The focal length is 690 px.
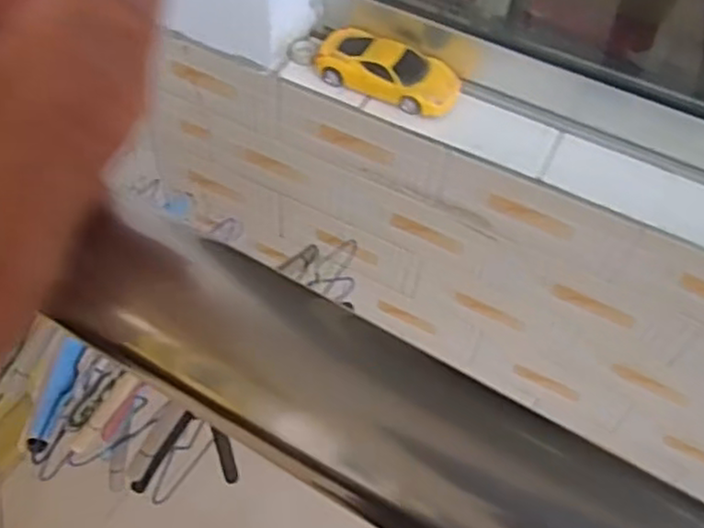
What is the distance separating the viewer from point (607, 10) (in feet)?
6.273

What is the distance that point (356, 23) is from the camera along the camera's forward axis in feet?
3.222

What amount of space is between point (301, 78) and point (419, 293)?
405mm

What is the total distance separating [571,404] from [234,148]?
2.335 ft

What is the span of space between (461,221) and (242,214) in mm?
425

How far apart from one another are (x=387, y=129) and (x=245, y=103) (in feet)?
0.752

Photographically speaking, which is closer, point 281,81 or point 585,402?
point 281,81

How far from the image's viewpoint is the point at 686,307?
92.1 cm

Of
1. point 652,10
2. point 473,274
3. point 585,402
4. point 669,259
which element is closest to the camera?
point 669,259

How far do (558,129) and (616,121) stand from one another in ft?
0.267

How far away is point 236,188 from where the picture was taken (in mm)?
1203

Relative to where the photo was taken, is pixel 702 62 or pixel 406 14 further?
pixel 702 62

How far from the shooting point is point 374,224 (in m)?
1.087

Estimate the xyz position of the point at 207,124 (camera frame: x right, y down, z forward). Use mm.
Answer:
(-229, -221, 1100)

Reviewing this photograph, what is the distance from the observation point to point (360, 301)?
3.880ft

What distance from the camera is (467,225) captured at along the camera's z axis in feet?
3.279

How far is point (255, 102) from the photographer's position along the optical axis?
40.12 inches

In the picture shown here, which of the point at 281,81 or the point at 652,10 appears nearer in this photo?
the point at 281,81

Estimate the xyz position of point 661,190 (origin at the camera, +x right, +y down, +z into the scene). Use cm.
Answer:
(40.2, -9.5, 90.2)

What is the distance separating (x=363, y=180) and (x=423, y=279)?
206 millimetres

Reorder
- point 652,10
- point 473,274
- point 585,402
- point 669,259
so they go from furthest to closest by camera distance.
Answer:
point 652,10, point 585,402, point 473,274, point 669,259

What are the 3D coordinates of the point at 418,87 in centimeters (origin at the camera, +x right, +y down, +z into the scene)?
(8.9, -23.4, 92.3)

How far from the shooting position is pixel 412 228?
1.056m
